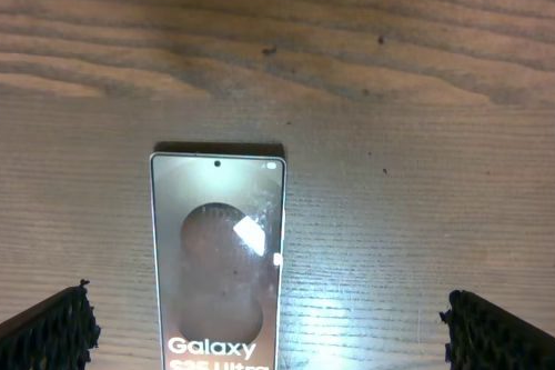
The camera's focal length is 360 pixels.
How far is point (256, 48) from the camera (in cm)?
19.7
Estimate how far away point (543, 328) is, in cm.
25.3
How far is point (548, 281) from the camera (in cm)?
24.2
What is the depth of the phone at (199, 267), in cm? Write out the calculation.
Physical size ~ 7.7 cm
Endpoints: (155, 267), (281, 267)
Size in the image = 281 - 155 = 126 px
Depth = focal length * physical size / size in the image = 360 * 7.7 / 126 = 22.0 cm
